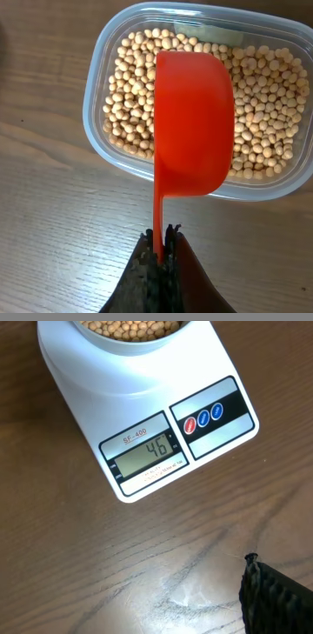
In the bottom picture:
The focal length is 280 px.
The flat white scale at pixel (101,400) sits 24.9 cm from the camera.
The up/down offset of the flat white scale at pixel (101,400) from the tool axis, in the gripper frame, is 2.4 cm up.
